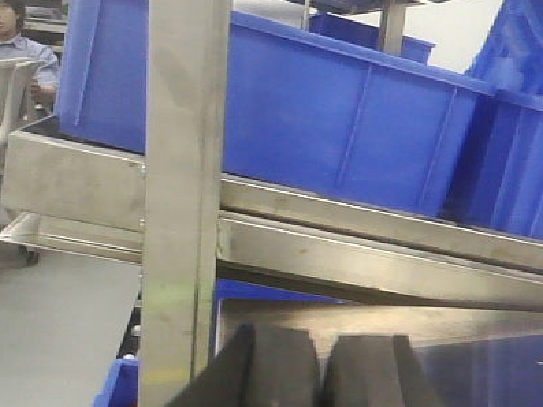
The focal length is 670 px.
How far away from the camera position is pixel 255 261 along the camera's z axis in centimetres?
60.9

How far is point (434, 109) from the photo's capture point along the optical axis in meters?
0.747

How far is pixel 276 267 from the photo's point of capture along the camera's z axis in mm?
612

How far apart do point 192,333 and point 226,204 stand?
0.125 meters

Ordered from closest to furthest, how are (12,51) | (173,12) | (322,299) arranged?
(173,12)
(322,299)
(12,51)

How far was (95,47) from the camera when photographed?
0.730 m

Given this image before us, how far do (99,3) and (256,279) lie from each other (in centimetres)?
33.7

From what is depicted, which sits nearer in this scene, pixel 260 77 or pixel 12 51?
pixel 260 77

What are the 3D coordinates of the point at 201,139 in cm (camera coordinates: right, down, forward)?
(-5.9, -5.3, 57.2)

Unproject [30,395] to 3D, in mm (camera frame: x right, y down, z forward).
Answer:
(-656, 526, 1891)

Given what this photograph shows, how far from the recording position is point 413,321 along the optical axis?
590 millimetres

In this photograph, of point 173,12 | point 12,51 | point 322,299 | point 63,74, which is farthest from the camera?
point 12,51

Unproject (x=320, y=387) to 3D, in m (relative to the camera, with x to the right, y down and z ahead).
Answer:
(0.007, 0.027, 0.100)

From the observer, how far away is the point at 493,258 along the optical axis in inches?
26.79

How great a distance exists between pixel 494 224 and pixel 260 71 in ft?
0.996

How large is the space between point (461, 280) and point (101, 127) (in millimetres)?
411

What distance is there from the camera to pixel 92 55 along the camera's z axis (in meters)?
0.730

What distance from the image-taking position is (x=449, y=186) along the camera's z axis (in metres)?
0.767

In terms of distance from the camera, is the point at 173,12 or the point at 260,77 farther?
the point at 260,77

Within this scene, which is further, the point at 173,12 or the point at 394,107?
the point at 394,107

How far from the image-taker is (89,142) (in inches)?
29.32

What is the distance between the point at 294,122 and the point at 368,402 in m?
0.658
